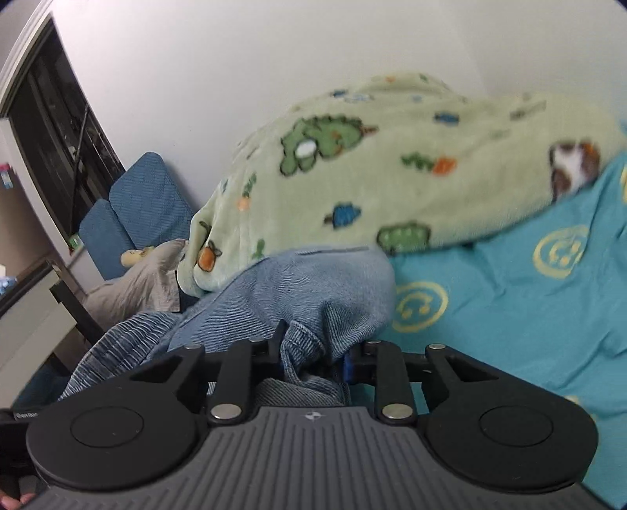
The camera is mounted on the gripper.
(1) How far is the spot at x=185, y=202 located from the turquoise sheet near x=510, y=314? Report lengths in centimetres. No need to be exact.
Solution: 109 centimetres
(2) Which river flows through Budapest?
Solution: The Danube
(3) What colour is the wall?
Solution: White or light grey
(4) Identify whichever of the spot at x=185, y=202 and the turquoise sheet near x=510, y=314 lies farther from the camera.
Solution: The spot at x=185, y=202
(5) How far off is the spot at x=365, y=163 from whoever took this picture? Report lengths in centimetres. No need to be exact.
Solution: 44 centimetres
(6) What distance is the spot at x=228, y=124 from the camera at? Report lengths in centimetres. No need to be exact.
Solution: 97 centimetres
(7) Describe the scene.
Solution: A black gripper is in front of a crumpled piece of blue fabric on a bed. Behind it are a pale green blanket with printed pictures and a turquoise sheet, against a plain wall. Blue cushions and a dark window are on the left.
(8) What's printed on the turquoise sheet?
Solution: Yellow smiley faces
